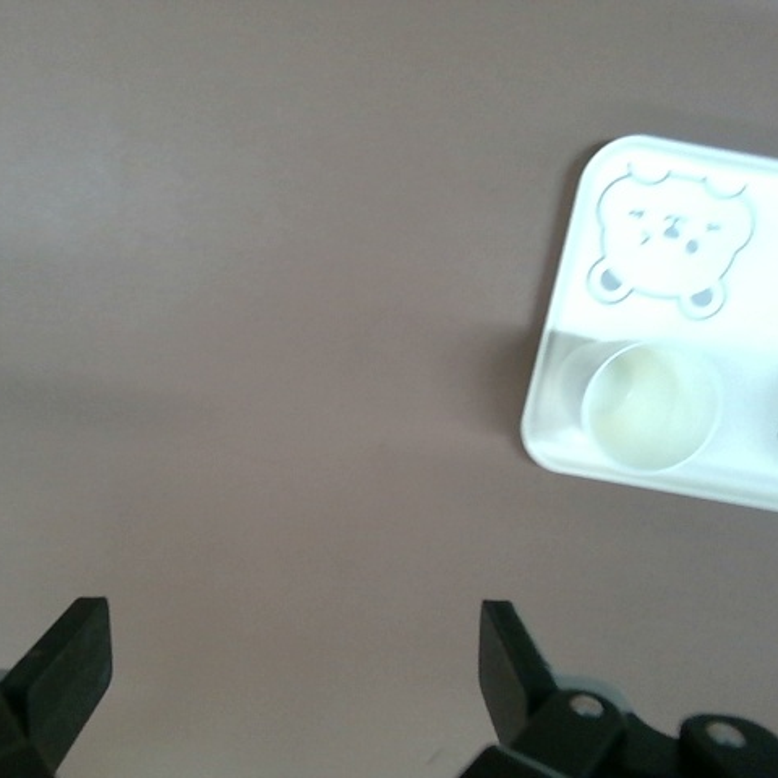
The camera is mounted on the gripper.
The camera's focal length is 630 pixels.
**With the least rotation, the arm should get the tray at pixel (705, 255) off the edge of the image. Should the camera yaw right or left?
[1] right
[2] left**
2

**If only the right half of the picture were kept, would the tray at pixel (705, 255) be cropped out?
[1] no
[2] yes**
1

